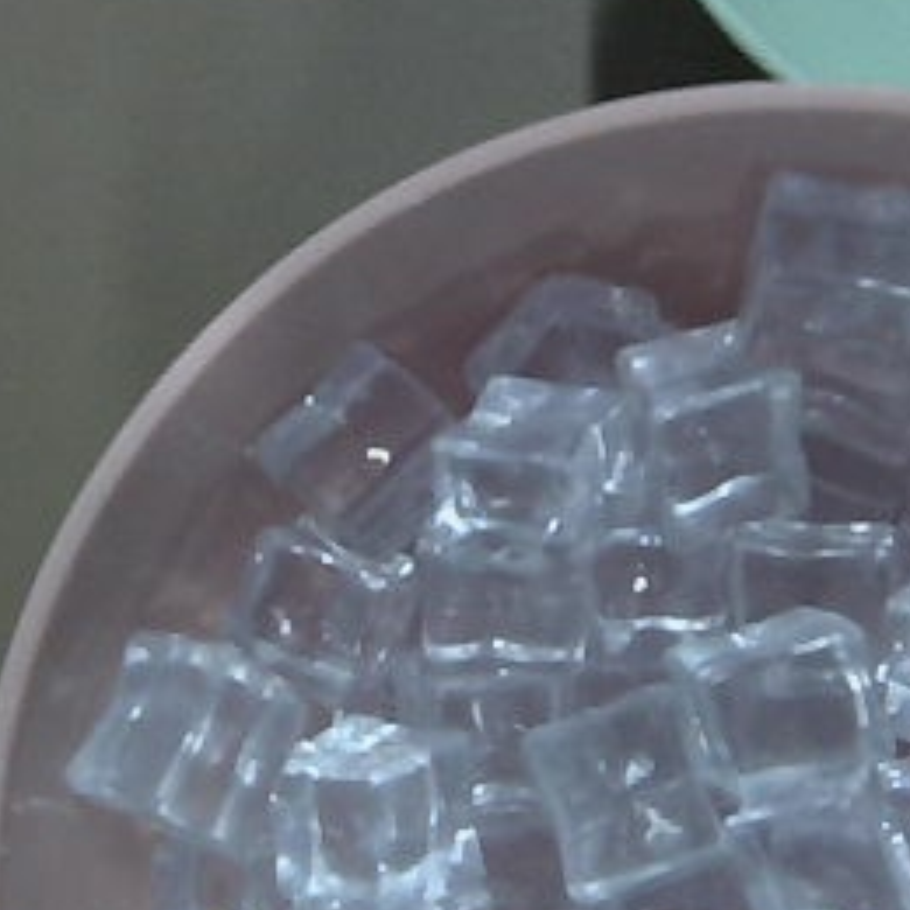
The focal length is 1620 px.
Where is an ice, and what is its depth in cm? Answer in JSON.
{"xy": [187, 747], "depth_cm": 23.0}
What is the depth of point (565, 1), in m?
0.30
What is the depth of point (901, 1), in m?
0.28
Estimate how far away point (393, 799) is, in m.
0.23
